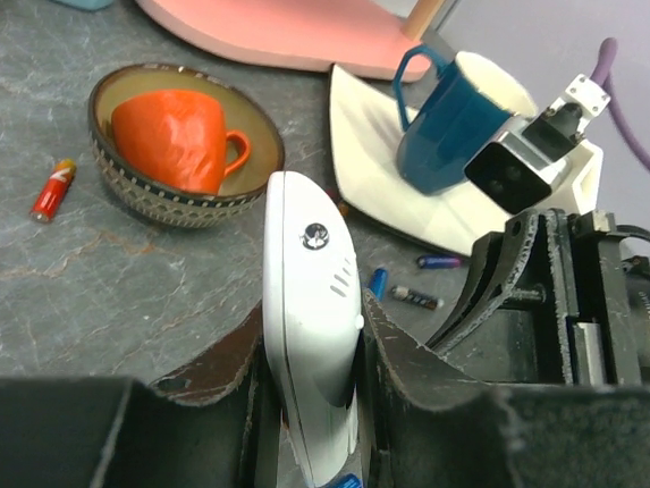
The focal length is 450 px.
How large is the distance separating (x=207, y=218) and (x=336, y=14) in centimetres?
41.3

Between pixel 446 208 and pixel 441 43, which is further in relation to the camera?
pixel 441 43

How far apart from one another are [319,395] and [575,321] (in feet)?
0.427

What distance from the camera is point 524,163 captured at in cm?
22.0

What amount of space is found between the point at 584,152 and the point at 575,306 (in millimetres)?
85

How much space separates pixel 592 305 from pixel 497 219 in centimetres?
28.4

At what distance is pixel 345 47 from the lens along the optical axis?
0.501m

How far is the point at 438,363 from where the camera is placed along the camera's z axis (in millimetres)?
87

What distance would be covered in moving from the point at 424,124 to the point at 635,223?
43.0 cm

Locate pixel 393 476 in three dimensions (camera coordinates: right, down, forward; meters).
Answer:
(0.009, 0.032, 0.061)

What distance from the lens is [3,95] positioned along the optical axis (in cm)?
28.4

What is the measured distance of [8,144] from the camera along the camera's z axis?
264 millimetres

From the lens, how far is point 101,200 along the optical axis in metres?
0.271

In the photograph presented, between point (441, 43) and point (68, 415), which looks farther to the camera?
point (441, 43)

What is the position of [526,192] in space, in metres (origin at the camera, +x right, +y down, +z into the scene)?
(0.107, -0.027, 0.233)

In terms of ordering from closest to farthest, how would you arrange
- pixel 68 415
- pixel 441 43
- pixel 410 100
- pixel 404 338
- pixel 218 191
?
pixel 68 415
pixel 404 338
pixel 218 191
pixel 410 100
pixel 441 43

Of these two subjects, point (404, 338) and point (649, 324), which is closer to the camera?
point (404, 338)

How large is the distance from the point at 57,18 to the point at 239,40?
0.146 meters

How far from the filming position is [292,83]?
0.453 metres

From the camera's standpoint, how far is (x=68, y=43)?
0.340 meters

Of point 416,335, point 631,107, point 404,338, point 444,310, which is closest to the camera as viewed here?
point 404,338

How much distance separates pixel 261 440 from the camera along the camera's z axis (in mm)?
83

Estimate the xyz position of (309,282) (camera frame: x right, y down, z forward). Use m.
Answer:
(-0.003, 0.007, 0.087)
